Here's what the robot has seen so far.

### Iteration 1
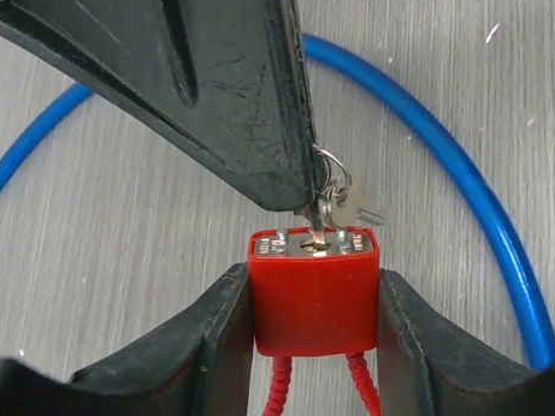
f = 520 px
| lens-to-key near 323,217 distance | 14 centimeters |
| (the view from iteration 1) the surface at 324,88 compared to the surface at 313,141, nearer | The surface at 313,141 |

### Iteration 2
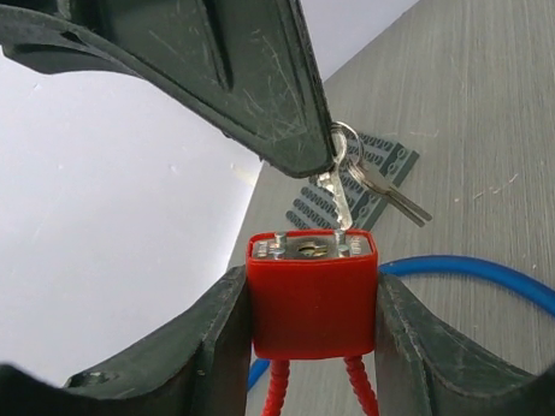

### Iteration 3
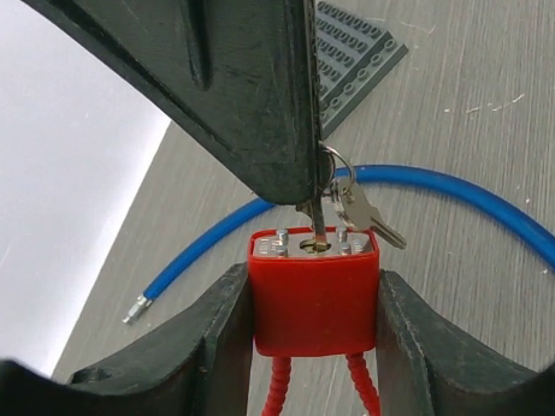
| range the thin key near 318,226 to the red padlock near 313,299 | 2 centimeters |
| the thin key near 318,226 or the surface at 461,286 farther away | The surface at 461,286 |
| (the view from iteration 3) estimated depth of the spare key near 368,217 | 13 centimeters |
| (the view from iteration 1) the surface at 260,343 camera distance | 14 centimeters |
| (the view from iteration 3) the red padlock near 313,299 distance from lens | 13 centimeters |
